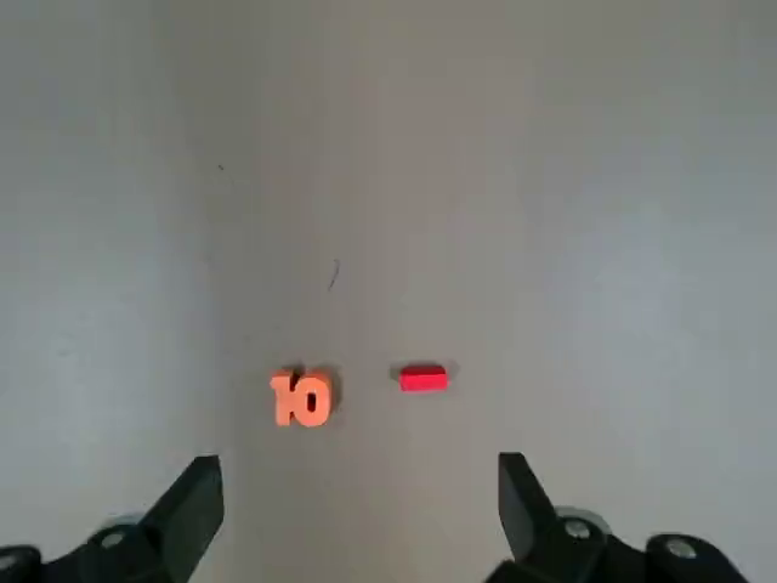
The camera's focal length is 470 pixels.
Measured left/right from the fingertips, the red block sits 28 mm to the right.
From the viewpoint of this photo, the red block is 319 mm away.
